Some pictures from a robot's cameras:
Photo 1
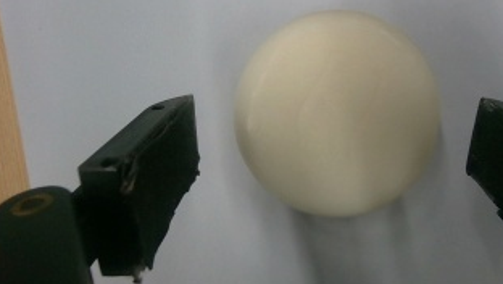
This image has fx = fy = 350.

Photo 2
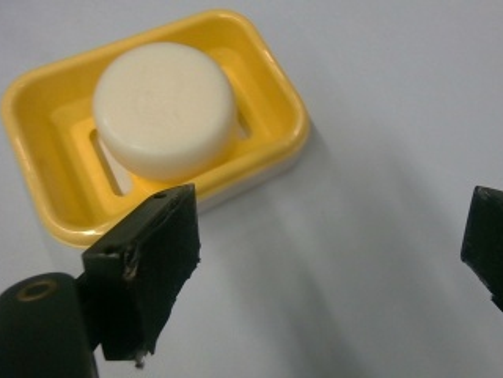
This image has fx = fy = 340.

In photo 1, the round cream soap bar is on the right.
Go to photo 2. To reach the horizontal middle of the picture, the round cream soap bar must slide right.
